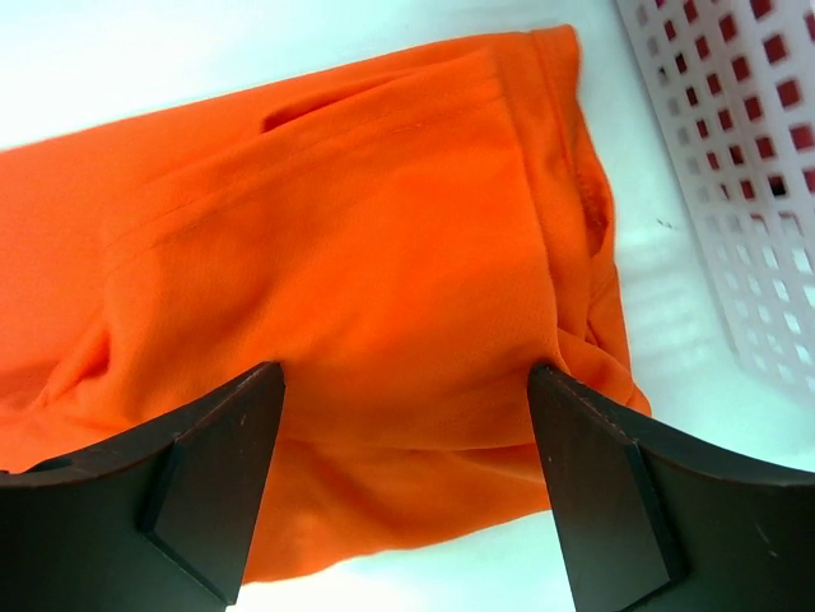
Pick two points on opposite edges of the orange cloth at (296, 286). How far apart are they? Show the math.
True size ≈ 14.4 cm
Edges: (249, 91), (361, 553)
Size in pixels = √((361 − 249)² + (553 − 91)²) = 475 px
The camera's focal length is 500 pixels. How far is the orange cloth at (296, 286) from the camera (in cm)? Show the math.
Distance = focal length × true size ÷ size in pixels = 500 × 14.4 ÷ 475 = 15.2 cm
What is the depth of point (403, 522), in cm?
15.0
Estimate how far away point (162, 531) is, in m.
0.078
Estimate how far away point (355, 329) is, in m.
0.133
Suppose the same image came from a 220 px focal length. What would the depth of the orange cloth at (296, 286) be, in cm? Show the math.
Distance = focal length × true size ÷ size in pixels = 220 × 14.4 ÷ 475 = 6.7 cm
